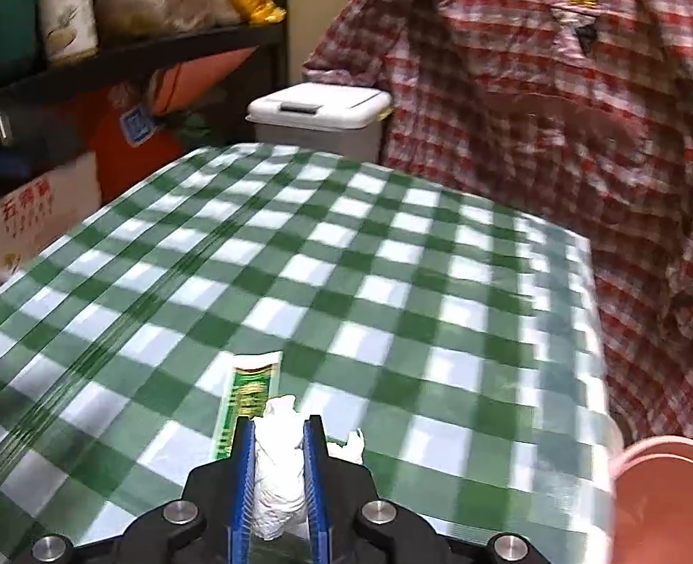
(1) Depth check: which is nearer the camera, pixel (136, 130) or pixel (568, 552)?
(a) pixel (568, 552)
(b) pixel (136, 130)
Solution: a
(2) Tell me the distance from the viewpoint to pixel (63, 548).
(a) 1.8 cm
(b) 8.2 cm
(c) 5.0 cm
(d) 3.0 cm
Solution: c
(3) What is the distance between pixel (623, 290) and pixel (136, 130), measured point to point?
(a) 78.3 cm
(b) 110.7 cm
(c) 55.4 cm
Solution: a
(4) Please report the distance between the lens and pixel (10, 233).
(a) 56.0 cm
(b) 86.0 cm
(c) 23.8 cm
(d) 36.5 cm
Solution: d
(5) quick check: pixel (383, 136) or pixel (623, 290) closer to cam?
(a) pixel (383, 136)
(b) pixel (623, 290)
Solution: b
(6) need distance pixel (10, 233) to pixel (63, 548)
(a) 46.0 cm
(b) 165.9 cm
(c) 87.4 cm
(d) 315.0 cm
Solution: a
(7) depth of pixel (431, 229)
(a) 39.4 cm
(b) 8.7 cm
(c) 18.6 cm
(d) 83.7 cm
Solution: a
